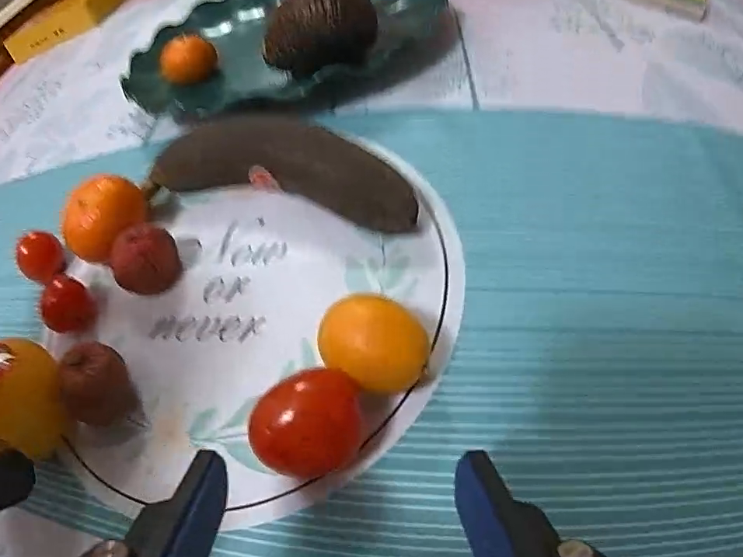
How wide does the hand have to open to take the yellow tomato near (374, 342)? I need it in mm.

37 mm

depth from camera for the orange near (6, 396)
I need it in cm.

14 cm

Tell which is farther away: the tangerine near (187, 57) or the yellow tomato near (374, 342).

the tangerine

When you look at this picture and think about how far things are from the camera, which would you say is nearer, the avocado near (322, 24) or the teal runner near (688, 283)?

the teal runner

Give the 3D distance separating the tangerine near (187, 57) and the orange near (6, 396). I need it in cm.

25 cm

